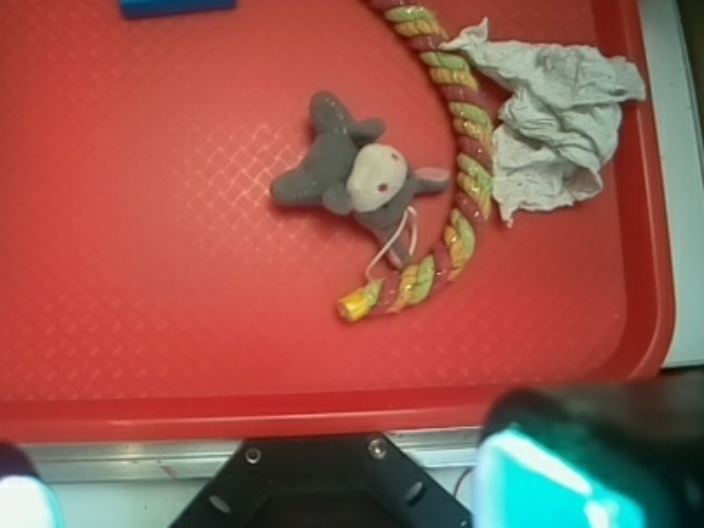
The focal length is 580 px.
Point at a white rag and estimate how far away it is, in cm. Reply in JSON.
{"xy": [549, 118], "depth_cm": 28.8}
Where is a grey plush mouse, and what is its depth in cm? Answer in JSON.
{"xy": [355, 170], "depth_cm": 26.2}
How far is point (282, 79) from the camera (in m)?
0.304
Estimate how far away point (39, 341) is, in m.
0.291
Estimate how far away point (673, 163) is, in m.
0.309
